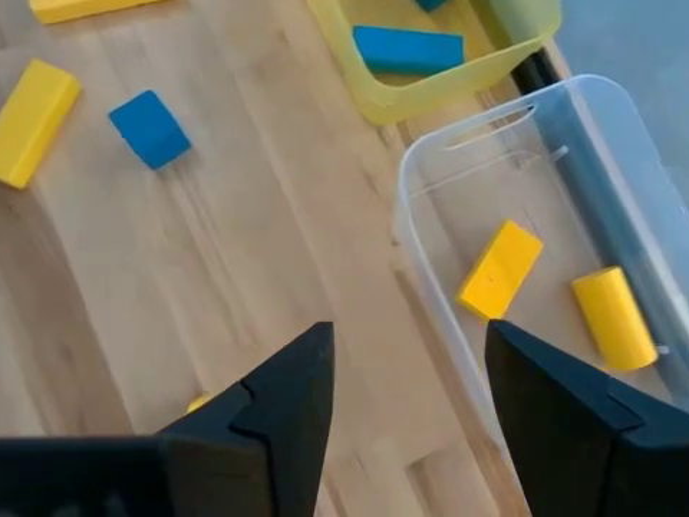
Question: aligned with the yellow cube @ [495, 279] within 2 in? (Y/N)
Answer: N

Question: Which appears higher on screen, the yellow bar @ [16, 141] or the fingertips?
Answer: the yellow bar @ [16, 141]

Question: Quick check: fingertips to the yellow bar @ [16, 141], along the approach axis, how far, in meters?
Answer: ~0.183 m

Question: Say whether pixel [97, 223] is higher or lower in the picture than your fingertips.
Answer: higher

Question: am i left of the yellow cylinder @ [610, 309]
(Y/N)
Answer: Y

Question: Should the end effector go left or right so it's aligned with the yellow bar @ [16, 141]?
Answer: left

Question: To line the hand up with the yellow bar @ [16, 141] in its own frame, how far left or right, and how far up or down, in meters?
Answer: 0.222 m to the left, then 0.025 m up

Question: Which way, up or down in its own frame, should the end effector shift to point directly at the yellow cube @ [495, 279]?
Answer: down

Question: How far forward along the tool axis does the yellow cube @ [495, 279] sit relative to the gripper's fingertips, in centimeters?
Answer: ~17.5 cm

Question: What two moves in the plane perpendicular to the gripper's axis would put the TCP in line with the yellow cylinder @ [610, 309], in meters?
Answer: 0.138 m to the right, then 0.076 m down

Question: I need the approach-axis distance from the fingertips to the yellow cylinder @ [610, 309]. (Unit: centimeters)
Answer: ~16.7 cm

